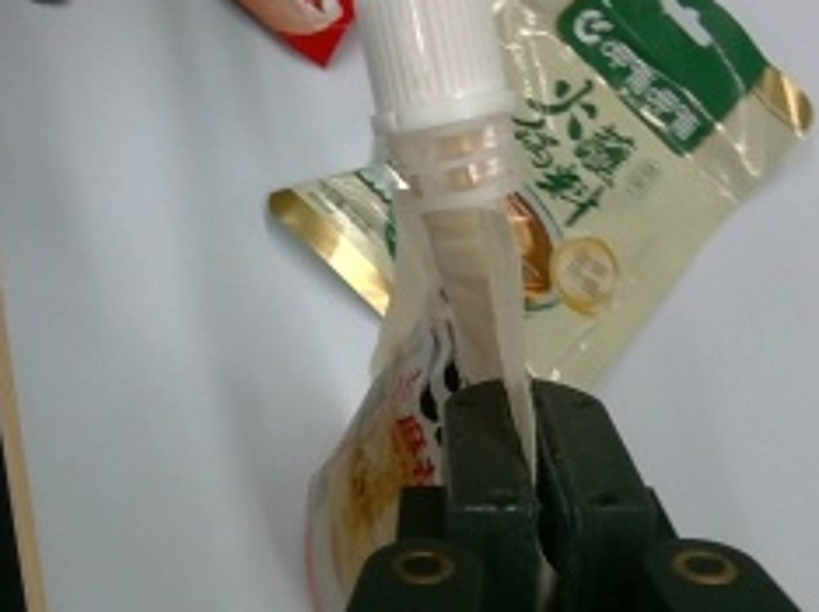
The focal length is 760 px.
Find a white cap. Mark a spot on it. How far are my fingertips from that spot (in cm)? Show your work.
Where the fingertips would meet: pixel (509, 452), depth ≈ 11.2 cm
White cap: pixel (432, 50), depth ≈ 9.4 cm
Ahead = object depth − fingertip depth = 9.4 − 11.2 = -1.8 cm
Right of the fingertips ≈ -1.1 cm
Down from the fingertips ≈ -5.1 cm
Straight-line distance = √(ahead² + right² + down²) = √((-1.8)² + (-1.1)² + (-5.1)²) = 5.5 cm
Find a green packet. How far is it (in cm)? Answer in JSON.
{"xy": [659, 120], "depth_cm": 29.5}
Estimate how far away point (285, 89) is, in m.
0.276
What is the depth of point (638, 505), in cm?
8.0
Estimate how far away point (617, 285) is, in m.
0.276
